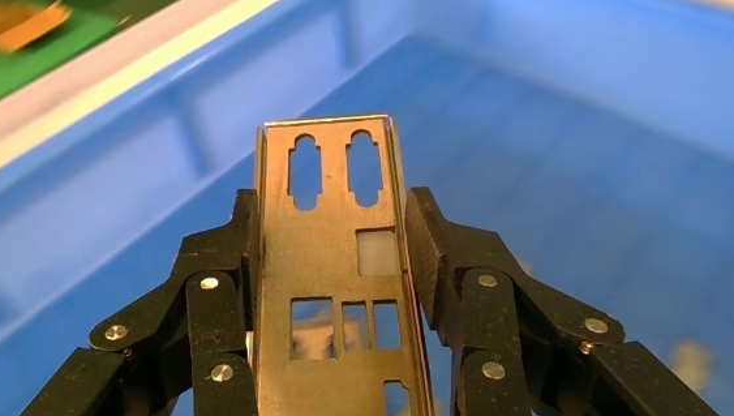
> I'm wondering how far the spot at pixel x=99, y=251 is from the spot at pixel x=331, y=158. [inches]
It's about 5.7 in.
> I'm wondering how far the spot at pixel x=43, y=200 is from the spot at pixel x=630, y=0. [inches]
It's about 11.6 in.
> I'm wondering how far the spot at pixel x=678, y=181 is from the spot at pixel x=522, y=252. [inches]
It's about 3.7 in.
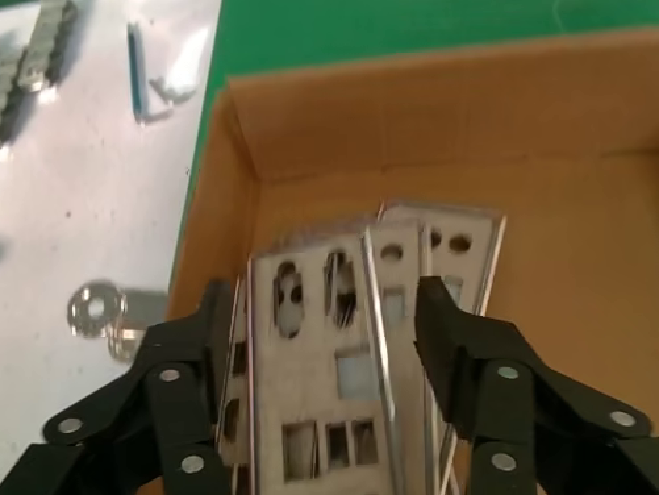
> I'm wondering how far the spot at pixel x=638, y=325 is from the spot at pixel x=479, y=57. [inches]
It's about 4.2 in.
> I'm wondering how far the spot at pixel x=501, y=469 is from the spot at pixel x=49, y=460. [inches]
It's about 2.9 in.
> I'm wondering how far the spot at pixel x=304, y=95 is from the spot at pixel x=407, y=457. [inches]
It's about 5.4 in.
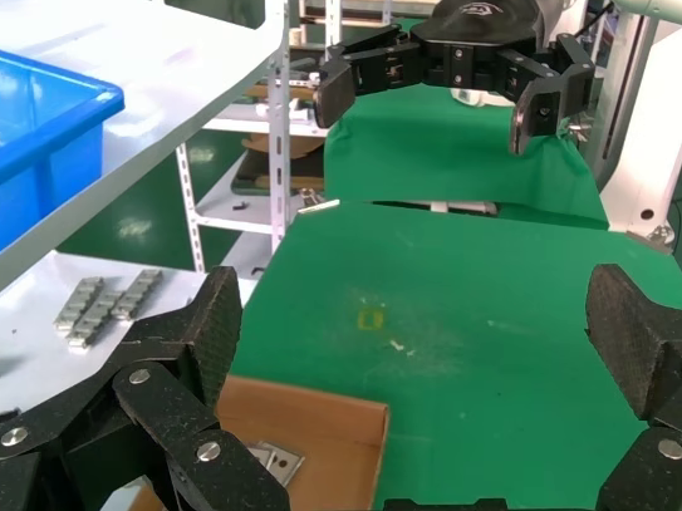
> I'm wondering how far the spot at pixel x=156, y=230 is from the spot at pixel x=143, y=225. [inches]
It's about 2.8 in.
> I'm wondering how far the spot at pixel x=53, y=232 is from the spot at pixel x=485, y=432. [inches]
It's about 16.9 in.
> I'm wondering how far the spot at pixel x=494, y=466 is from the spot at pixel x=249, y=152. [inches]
It's about 72.0 in.
